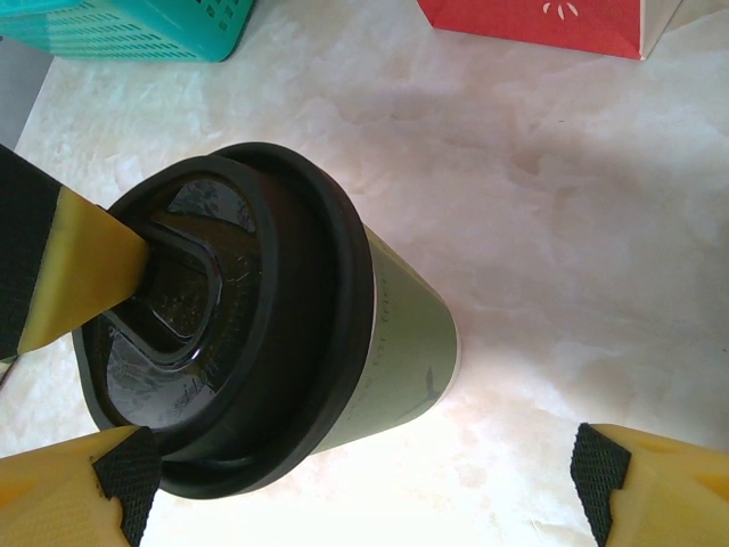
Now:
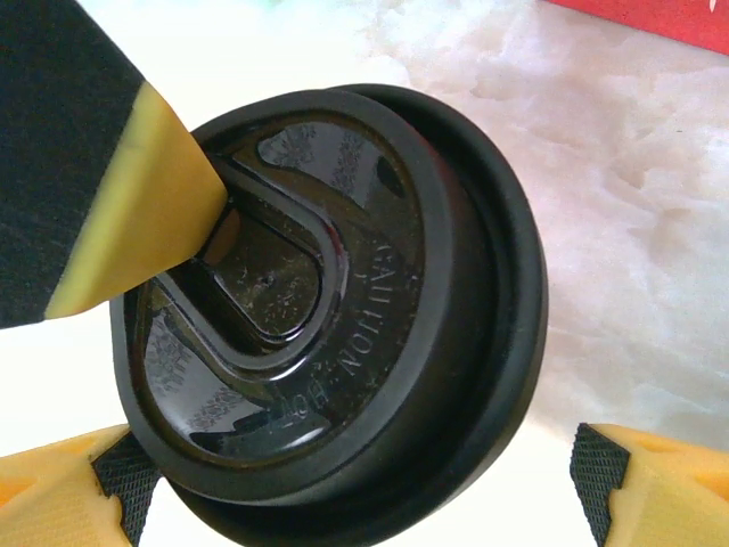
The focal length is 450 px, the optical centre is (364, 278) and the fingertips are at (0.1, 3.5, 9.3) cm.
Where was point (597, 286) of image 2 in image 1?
[514, 265]
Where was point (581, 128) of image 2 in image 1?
[483, 132]
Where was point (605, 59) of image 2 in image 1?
[494, 70]
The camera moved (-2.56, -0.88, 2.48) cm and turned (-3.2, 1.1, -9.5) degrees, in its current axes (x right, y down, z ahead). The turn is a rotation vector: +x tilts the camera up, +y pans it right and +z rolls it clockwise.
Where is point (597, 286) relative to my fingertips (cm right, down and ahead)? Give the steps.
Match in image 1: (514, 265)
Lens distortion: small
With the camera's turn undone = (514, 265) rotated by (3.2, -1.1, 9.5) degrees = (507, 264)
Disparity in x = 507 - 597 = -90 px
Pixels from centre = 507 - 364 = 143 px
Depth = (focal length * move right - pixels from centre * move ahead) / disparity = (450 * (-2.56) - 143 * 2.48) / (-90) = (-1152 - 354.64) / (-90) = -1506.64 / (-90) = 16.7 cm
Right of the camera = (x - centre x) * depth / focal length = (597 - 364) * 16.7 / 450 = 8.6 cm
Down from the camera = (y - centre y) * depth / focal length = (286 - 278) * 16.7 / 450 = 0.3 cm
Offset = (right, down, depth) - fingertips = (8.6, 0.3, 16.7) - (0.1, 3.5, 9.3) = (8.5, -3.2, 7.4) cm
Between the fingers? no
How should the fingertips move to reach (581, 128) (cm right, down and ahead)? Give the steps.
Match in image 1: (483, 132)
Lens distortion: small
With the camera's turn undone = (483, 132) rotated by (3.2, -1.1, 9.5) degrees = (501, 126)
Disparity in x = 501 - 581 = -80 px
Pixels from centre = 501 - 364 = 137 px
Depth = (focal length * move right - pixels from centre * move ahead) / disparity = (450 * (-2.56) - 137 * 2.48) / (-80) = (-1152 - 339.76) / (-80) = -1491.76 / (-80) = 18.6 cm
Right of the camera: about 9.1 cm
Down from the camera: about -6.3 cm
Offset = (right, down, depth) - fingertips = (9.1, -6.3, 18.6) - (0.1, 3.5, 9.3) = (9.0, -9.8, 9.3) cm
Between the fingers? no
